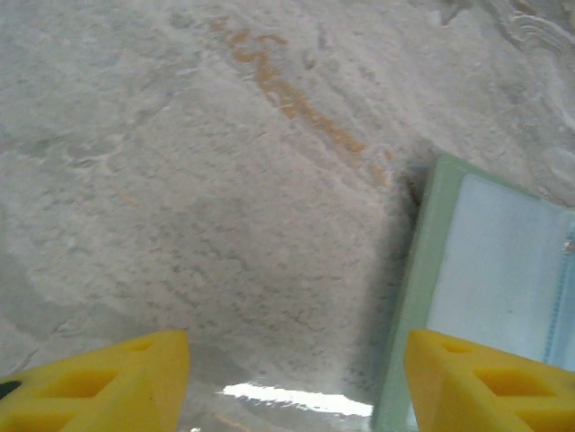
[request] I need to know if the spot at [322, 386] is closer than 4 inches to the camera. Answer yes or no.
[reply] No.
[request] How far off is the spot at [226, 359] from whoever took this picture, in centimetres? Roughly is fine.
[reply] The depth is 12 centimetres.
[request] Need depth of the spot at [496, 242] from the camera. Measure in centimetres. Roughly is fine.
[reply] I'd say 15 centimetres.
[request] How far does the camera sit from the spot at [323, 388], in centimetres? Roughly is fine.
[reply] Roughly 13 centimetres from the viewpoint.
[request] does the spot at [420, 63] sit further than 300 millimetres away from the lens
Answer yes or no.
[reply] No.
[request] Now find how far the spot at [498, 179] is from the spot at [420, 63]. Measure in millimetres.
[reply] That's roughly 60 millimetres.
